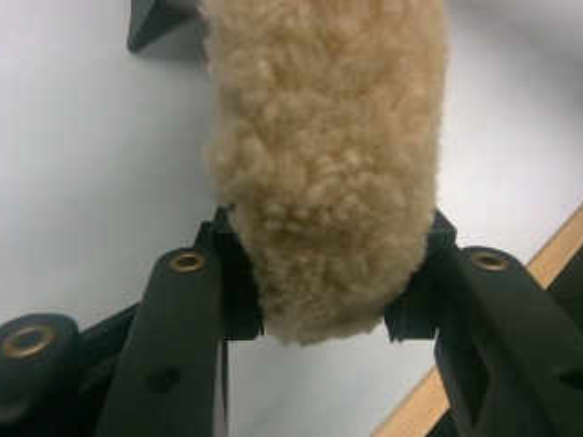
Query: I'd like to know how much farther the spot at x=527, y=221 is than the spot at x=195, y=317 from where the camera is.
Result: ~15 cm
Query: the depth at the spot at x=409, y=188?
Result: ~7 cm
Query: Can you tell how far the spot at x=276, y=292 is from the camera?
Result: ~8 cm
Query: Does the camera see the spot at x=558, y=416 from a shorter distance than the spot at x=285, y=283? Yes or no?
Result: yes
